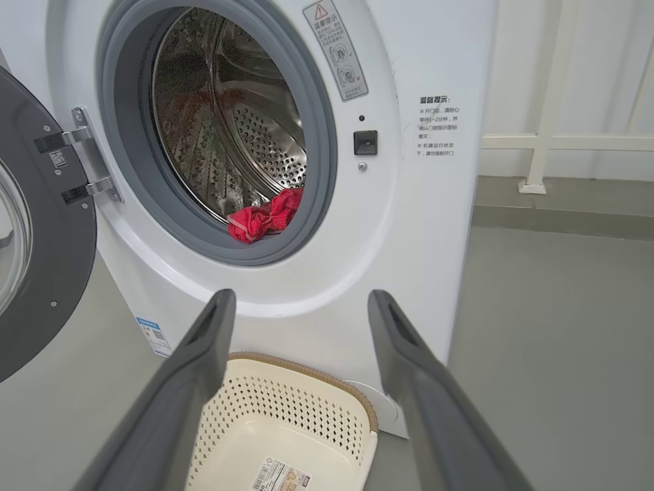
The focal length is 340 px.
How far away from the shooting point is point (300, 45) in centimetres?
31.3

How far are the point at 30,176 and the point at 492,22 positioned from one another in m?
0.526

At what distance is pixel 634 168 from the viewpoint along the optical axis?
1198 millimetres

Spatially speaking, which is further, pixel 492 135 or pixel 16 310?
pixel 492 135

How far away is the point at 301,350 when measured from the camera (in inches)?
19.85

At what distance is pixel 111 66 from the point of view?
0.392 m

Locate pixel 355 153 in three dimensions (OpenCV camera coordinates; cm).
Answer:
(2.7, -9.0, 34.0)

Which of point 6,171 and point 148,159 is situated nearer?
point 6,171

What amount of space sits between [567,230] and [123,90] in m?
1.191

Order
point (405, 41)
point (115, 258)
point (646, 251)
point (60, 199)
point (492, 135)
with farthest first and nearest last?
point (492, 135) > point (646, 251) > point (115, 258) > point (60, 199) > point (405, 41)

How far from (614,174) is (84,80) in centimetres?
152.8

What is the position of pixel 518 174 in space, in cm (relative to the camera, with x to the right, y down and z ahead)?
(68.5, -25.2, 129.6)

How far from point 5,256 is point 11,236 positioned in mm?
28

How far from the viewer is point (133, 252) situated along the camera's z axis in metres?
0.541

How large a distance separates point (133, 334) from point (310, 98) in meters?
0.808

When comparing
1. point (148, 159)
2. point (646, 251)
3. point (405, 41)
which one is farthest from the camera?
point (646, 251)

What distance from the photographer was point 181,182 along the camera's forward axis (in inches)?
22.01

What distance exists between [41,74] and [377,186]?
0.469 metres

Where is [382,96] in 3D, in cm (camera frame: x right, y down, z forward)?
(4.7, -13.0, 30.8)

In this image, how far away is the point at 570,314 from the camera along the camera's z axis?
0.781 metres

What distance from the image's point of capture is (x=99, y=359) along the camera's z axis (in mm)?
759

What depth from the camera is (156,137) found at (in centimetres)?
52.1
